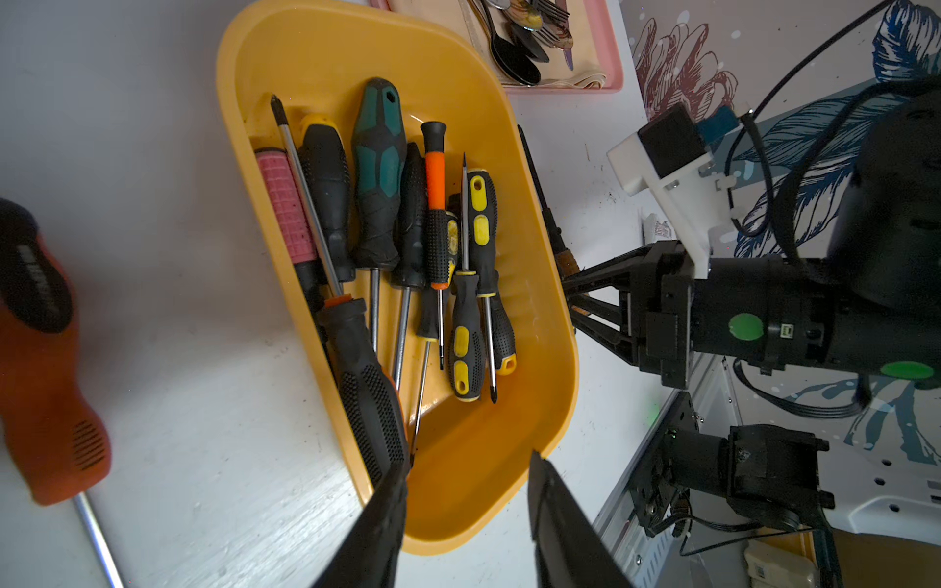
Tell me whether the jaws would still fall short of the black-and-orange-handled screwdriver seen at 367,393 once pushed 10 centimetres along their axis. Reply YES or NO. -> NO
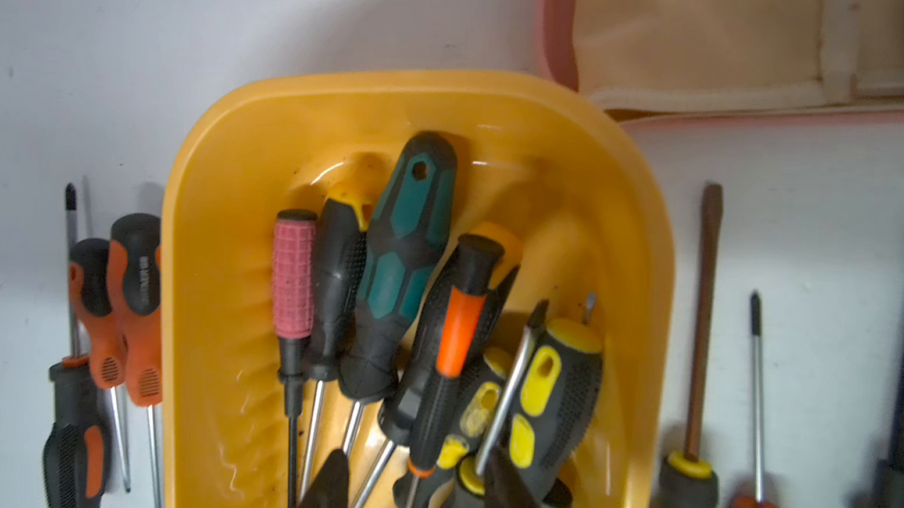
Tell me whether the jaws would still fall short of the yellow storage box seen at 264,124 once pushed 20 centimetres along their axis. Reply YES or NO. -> NO
